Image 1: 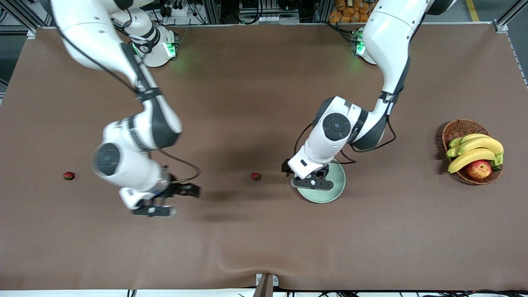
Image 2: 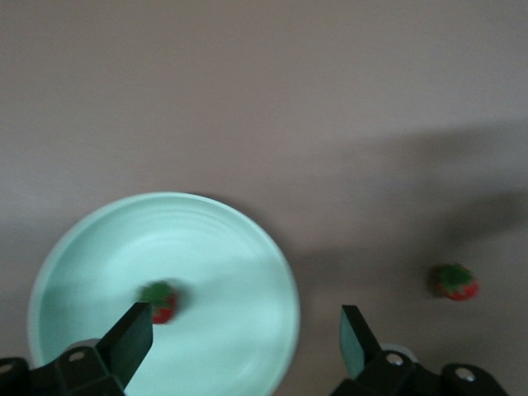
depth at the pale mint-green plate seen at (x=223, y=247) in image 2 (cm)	26.8
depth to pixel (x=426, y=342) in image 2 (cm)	29.9
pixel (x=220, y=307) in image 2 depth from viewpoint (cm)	27.0
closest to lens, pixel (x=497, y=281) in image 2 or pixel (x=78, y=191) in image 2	pixel (x=78, y=191) in image 2
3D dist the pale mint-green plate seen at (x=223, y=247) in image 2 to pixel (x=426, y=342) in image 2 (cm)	21.2
